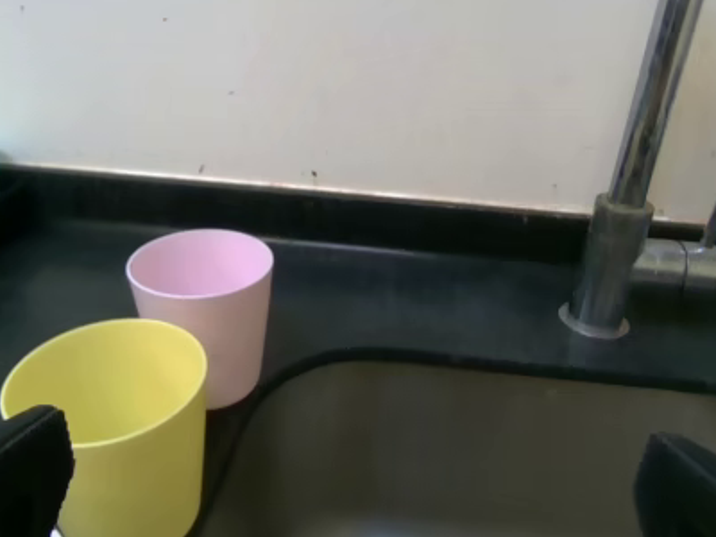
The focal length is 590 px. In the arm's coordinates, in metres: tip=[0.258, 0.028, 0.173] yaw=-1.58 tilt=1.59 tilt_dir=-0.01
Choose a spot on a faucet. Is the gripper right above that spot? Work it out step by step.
Faucet: pixel (654, 133)
Spot straight below the gripper: below the image
Gap right in the image: about 0.176 m
Gap up in the image: about 0.277 m
Image right, in the arm's axes = (cos(yaw), sin(yaw)) = (cos(-1.58), sin(-1.58)) = (-0.009, -1.000)
Image up, in the arm's axes = (-sin(yaw), cos(yaw)) = (1.000, -0.009)
Move = gap right * image right + gap up * image up = 0.176 * (-0.009, -1.000) + 0.277 * (1.000, -0.009) = (0.275, -0.178) m
New position = tip + move = (0.258, 0.028) + (0.275, -0.178) = (0.533, -0.150) m
Length of the move = sqrt(0.275^2 + (-0.178)^2) = 0.328 m
Lined up (within 0.02 m)? 0.328 >= 0.02, so no
